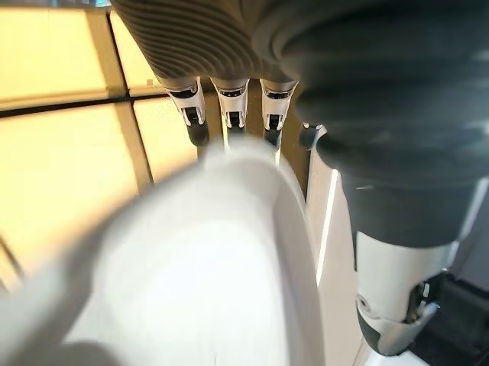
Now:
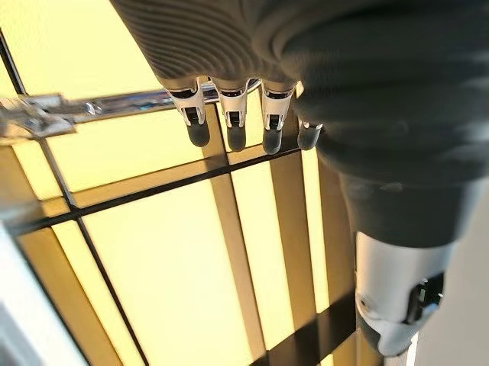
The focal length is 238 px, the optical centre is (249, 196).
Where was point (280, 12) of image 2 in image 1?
on the gripper
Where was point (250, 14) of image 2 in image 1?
on the gripper
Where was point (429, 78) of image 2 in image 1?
on the gripper
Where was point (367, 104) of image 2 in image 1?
on the gripper
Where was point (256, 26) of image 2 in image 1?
on the gripper
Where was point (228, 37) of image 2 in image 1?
on the gripper
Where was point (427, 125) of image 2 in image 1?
on the gripper
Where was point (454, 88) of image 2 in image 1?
on the gripper
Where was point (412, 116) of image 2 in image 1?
on the gripper
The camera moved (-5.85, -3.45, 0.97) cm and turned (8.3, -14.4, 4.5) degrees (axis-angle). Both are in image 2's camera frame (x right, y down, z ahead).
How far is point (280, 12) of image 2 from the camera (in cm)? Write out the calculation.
Match in image 1: it moves with the camera, so can't triangulate
Estimated depth ≈ 5.9 cm
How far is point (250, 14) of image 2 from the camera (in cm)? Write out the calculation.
Match in image 1: it moves with the camera, so can't triangulate
Estimated depth ≈ 6.2 cm
